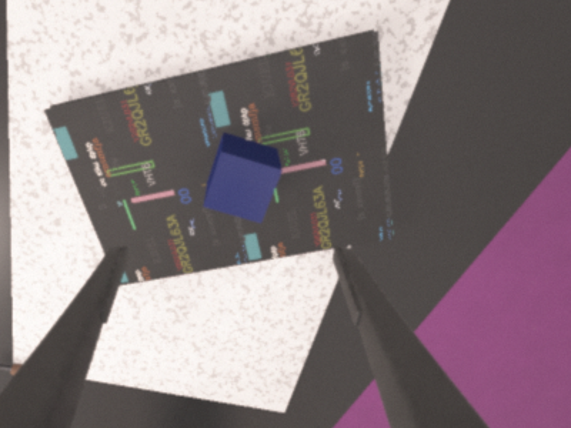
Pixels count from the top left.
Prompt: Give me the range from the camera to the book at pixel (177, 134). (in cm)
Response: I'd estimate 23.5 cm.

Prompt: Is the camera more than 30 cm away from the block at pixel (243, 177)?
Response: no

Prompt: How far is it from the block at pixel (243, 177) over to the book at pixel (177, 134)? (in cm)
Response: That's roughly 5.0 cm.

Prompt: dist point (468, 321) to point (236, 320)? (in cm)
Response: That's roughly 107.7 cm.

Prompt: Please tell me whether point (468, 321) or point (297, 385) is farther from the camera.
Response: Probably point (468, 321).

Prompt: What's the range from the camera to point (304, 174)? (in cm)
Response: That's 25.5 cm.

Prompt: Can you tell if point (280, 218) is closer to the camera than point (236, 320)?
Response: yes

